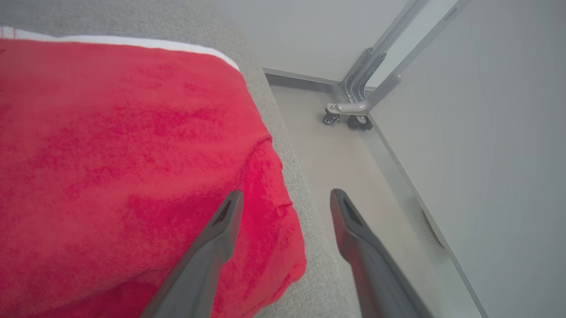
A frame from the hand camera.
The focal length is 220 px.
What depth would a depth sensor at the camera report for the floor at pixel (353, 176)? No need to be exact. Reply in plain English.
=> Approximately 0.72 meters.
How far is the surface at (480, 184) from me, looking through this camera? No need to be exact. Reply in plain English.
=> Looks like 0.50 meters.
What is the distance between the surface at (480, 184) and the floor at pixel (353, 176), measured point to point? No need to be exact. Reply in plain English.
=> Somewhere around 0.32 meters.
